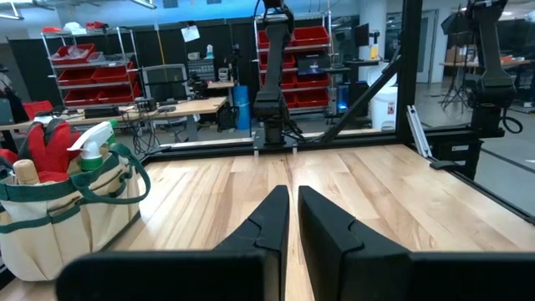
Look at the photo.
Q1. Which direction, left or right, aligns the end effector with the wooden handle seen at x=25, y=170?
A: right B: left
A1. B

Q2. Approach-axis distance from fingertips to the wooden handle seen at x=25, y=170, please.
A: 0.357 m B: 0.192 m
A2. B

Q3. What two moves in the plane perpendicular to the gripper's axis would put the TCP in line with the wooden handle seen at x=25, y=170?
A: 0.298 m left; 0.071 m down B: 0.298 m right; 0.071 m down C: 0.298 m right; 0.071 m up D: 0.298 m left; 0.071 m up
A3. A

